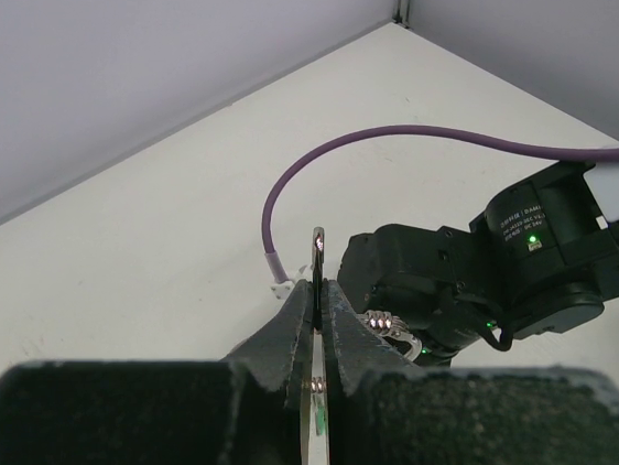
Q1. Between point 514,290 and point 131,60, which is further from where the shot was taken?
A1. point 131,60

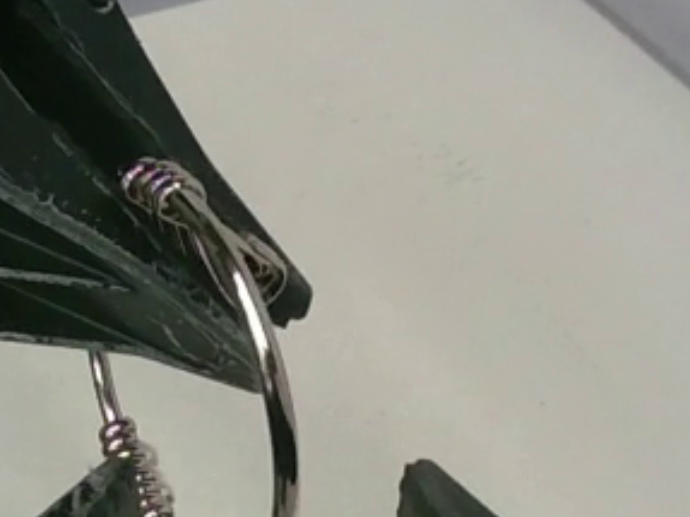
Q2. Between point 525,352 and point 611,49, which is further from where the shot was taken?
A2. point 611,49

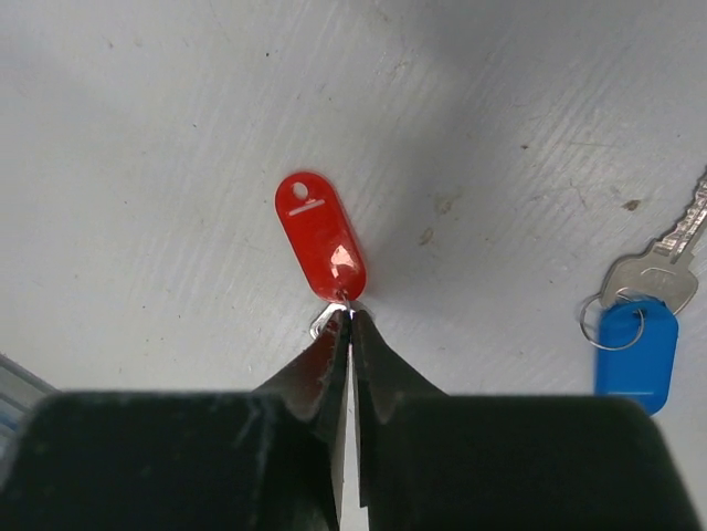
Q3. Between point 442,132 and point 328,360, which is further from where the shot was taken?
A3. point 442,132

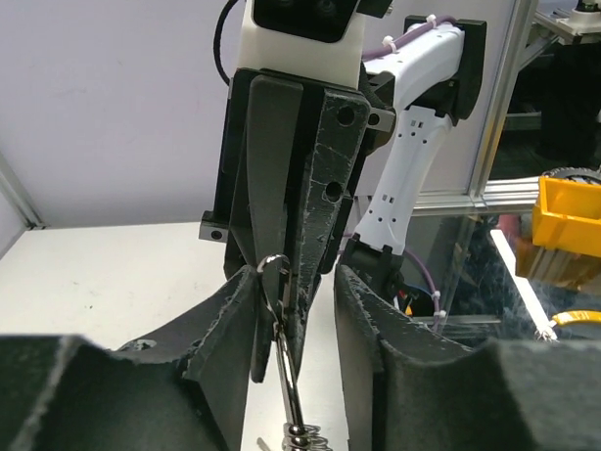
Q4. Between point 235,438 and point 72,29, which is further from where the shot was taken?
A4. point 72,29

